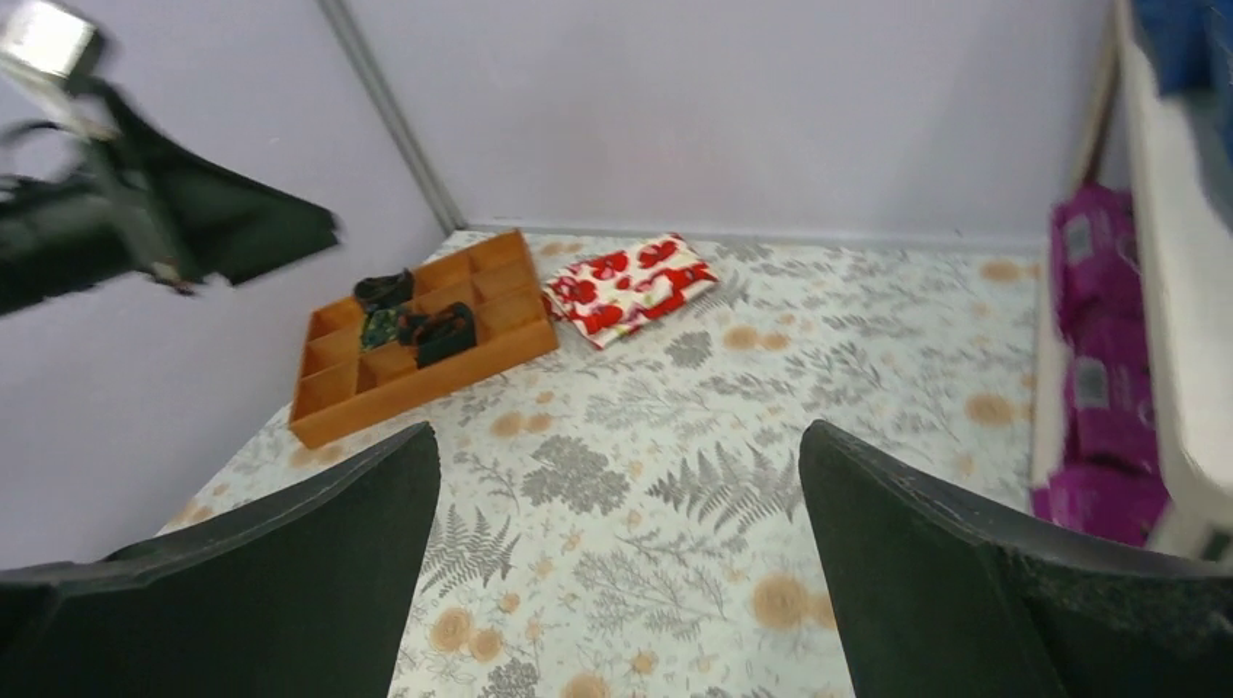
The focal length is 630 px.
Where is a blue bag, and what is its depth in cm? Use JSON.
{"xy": [1171, 29], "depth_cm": 26.4}
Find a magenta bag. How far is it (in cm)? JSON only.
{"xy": [1094, 250], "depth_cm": 49.4}
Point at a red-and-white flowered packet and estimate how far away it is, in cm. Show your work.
Position in the image: (614, 291)
Edge pixels: (562, 319), (692, 251)
Span in pixels = sqrt((692 - 562)^2 + (319 - 251)^2) = 147 px
Actual span: about 18.8 cm
Distance from the camera = focal length * actual span / span in pixels = 630 * 18.8 / 147 = 80.6 cm
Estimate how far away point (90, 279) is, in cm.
33.0
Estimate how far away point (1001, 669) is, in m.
0.070
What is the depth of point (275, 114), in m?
0.866
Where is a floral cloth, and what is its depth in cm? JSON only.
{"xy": [623, 580], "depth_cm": 55.1}
